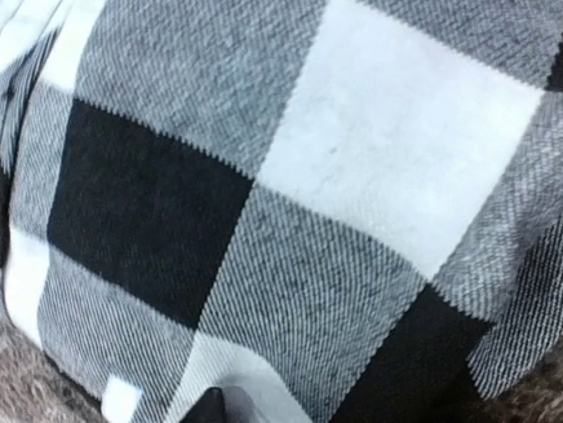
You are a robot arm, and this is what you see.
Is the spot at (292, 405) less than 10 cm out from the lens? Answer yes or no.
Yes.
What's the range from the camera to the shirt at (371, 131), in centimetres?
6.4 cm.
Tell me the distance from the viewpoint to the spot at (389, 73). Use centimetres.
6.1 cm.
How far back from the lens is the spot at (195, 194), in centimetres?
7.5 cm.
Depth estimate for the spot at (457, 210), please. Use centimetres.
6.0 cm.
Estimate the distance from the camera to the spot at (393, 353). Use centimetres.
6.8 cm.
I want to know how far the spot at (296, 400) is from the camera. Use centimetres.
7.7 cm.
